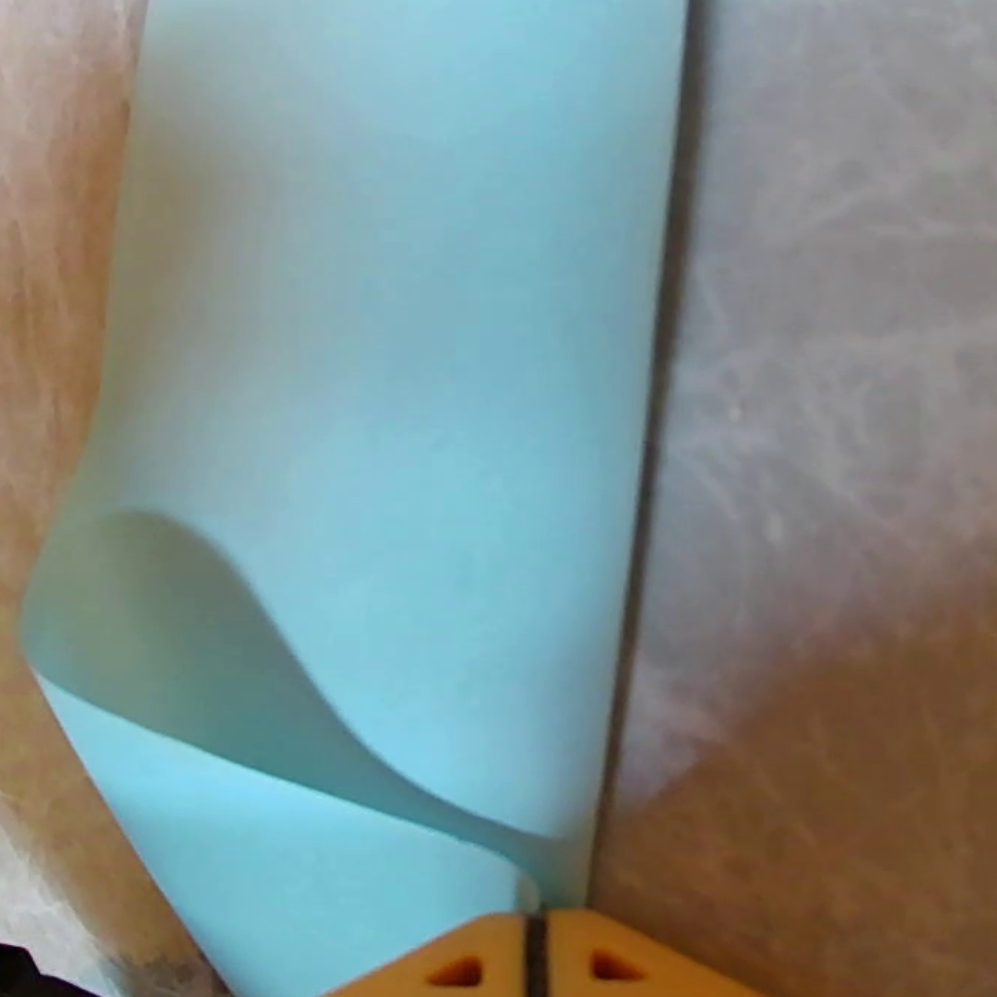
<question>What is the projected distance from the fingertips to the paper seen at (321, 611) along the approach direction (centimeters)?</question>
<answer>3.0cm</answer>
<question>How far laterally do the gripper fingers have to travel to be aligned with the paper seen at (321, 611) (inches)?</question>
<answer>0.9in left</answer>
